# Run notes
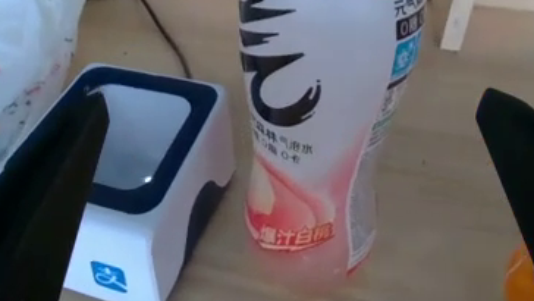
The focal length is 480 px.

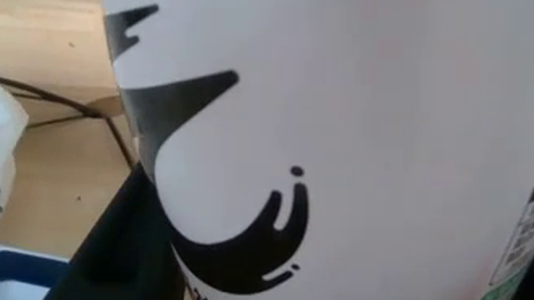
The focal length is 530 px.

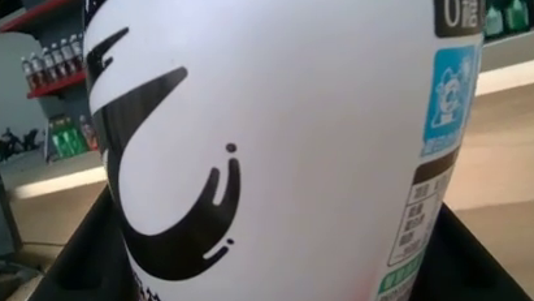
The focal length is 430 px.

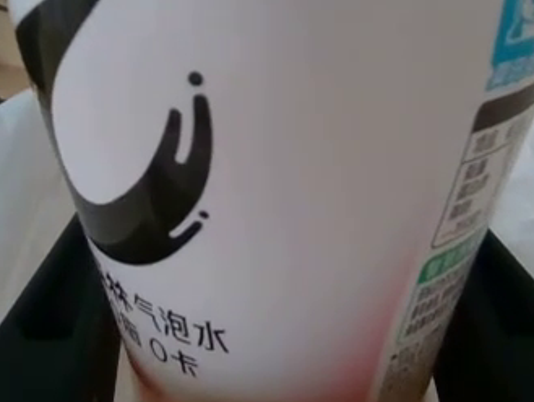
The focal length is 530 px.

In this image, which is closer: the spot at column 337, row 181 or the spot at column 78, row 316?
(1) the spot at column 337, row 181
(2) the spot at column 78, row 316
(1)
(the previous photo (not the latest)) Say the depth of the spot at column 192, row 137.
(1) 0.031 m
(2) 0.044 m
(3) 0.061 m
(3)
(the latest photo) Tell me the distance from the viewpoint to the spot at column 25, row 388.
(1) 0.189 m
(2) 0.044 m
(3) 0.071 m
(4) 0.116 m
(3)
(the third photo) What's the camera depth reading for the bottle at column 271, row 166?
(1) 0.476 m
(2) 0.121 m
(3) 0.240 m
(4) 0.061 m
(4)
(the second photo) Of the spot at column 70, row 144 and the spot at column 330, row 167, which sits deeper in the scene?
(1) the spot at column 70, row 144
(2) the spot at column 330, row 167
(1)
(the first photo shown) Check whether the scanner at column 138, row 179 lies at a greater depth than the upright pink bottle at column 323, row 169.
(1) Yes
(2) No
(1)
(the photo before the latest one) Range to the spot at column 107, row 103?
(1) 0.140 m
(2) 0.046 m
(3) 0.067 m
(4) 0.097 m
(3)
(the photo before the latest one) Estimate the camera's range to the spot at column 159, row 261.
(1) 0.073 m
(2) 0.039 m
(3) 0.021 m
(1)
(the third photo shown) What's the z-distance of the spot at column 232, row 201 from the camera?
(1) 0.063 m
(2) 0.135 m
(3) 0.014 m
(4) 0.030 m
(1)
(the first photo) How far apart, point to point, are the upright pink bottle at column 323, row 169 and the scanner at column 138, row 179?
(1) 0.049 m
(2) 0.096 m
(2)
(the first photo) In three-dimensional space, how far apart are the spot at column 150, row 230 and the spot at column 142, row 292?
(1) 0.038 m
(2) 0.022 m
(1)
